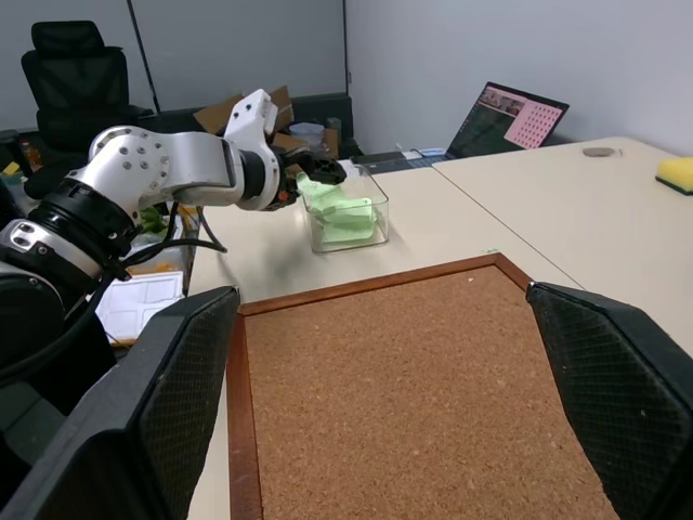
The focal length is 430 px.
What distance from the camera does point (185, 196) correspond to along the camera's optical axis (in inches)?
13.62

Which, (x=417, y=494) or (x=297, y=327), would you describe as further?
(x=297, y=327)

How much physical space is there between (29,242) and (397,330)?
0.889ft

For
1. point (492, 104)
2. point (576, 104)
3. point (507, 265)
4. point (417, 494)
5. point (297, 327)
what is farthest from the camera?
point (492, 104)

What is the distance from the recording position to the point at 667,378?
61 mm

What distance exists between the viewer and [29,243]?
0.26 m

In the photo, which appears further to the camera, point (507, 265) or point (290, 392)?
point (507, 265)

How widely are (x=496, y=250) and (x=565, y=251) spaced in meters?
0.07

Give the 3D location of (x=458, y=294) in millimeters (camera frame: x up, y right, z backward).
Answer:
(-31, 109, -399)

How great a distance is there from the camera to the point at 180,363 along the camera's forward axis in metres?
0.07

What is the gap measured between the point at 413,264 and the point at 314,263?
0.360ft

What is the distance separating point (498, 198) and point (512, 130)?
0.46 metres

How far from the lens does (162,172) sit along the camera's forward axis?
1.073 feet

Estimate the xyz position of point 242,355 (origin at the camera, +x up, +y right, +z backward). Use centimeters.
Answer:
(-7.8, -8.1, -34.7)

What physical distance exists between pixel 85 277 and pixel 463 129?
1.05m

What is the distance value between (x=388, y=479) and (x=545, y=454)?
9.6 cm

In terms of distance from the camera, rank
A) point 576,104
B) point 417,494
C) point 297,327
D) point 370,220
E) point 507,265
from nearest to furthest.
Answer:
point 417,494, point 297,327, point 507,265, point 370,220, point 576,104

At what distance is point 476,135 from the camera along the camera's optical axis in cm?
108.5

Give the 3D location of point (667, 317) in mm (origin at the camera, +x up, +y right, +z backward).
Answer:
(-50, 283, -368)

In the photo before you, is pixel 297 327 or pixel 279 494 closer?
pixel 279 494

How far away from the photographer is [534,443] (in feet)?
0.86

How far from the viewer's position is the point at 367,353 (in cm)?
34.0

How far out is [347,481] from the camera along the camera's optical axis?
24.9 centimetres
